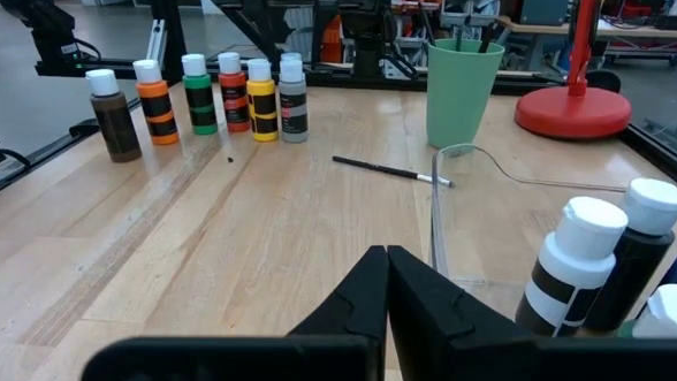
Input: Hey, which is nearer the camera, the green cup @ [464, 91] or pixel [273, 239]?
Output: Pixel [273, 239].
Input: Pixel [607, 137] — depth?
Output: 52.0 cm.
Input: Pixel [220, 107] — depth?
Output: 60.3 cm.
